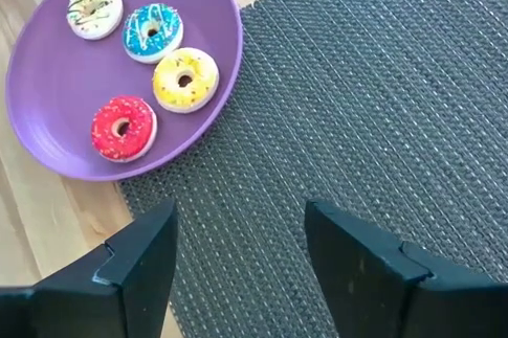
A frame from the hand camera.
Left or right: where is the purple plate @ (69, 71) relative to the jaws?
Looks like left.
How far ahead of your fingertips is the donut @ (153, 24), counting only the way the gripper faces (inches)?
7.4 inches forward.
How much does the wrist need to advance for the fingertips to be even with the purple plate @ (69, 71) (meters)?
I'd say 0.200 meters.
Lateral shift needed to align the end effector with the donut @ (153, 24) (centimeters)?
It comes to 6.0 centimeters to the left.
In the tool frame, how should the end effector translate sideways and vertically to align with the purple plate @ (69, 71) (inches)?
The gripper should go 5.3 inches to the left and 1.0 inches up.
